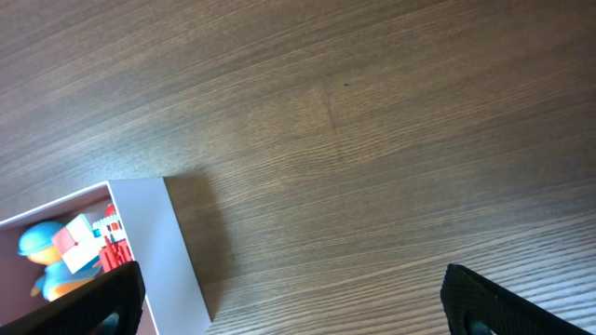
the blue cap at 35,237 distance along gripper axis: 0.205m
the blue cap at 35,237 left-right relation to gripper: left
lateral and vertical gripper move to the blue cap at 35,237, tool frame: left: 0.300m, down: 0.146m
